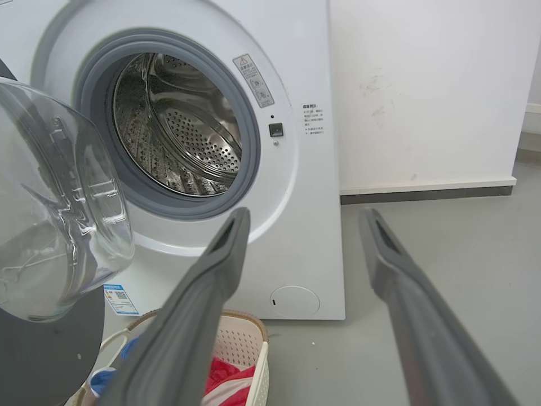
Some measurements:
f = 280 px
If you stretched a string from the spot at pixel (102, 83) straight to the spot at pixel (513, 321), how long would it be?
986 mm
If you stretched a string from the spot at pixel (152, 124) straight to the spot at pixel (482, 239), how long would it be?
1085 mm
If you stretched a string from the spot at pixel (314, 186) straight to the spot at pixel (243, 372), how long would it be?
398 mm
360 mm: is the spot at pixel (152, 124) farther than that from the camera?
yes
